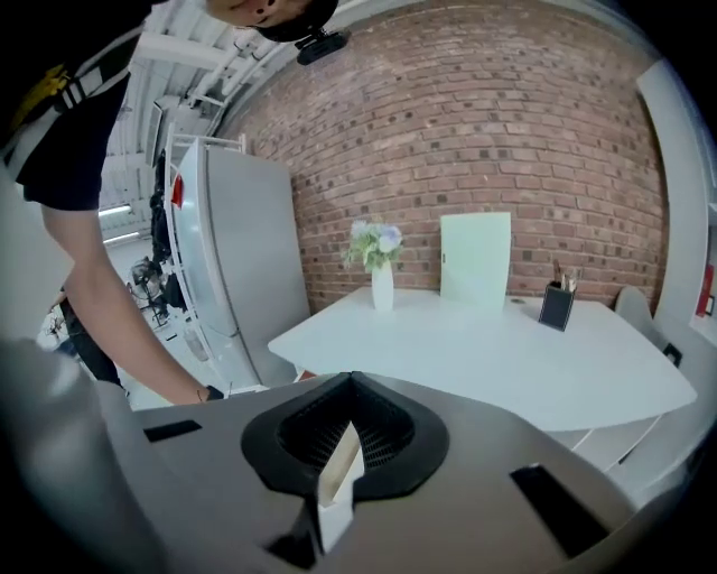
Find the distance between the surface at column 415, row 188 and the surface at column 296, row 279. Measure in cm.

79.2 cm

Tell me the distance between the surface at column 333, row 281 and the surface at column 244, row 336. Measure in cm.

56.4 cm

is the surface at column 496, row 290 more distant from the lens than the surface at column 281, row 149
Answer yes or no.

No

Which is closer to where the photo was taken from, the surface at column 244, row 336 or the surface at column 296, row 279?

The surface at column 244, row 336

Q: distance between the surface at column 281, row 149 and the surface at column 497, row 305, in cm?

145.1 cm

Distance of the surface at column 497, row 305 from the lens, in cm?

49.5 cm

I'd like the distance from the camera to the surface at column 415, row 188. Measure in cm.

65.5 cm

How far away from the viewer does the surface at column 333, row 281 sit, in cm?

101.9 cm

